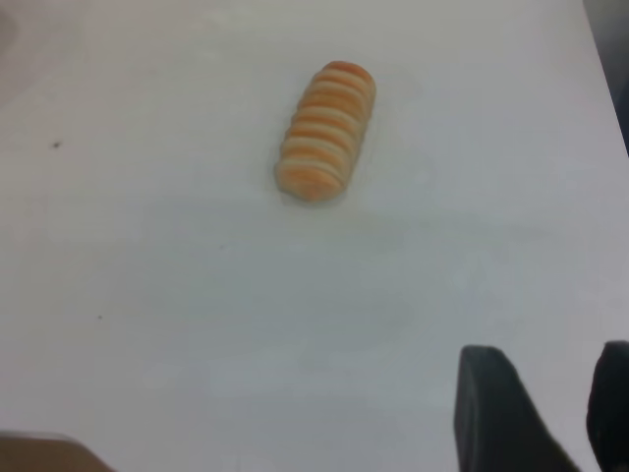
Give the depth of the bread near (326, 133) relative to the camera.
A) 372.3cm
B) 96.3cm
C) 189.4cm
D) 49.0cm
D)
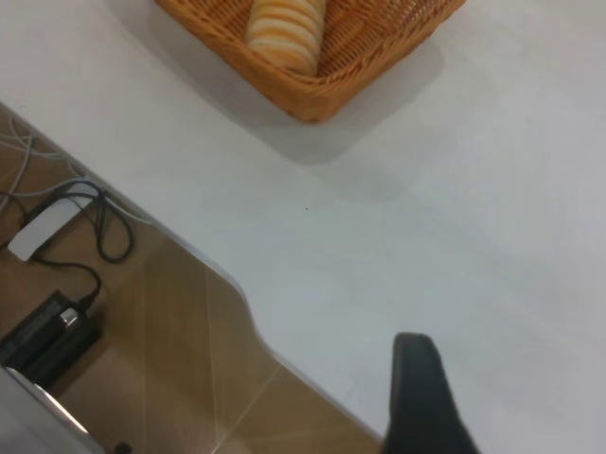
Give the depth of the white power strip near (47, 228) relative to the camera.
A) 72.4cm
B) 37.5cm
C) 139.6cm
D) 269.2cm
C)
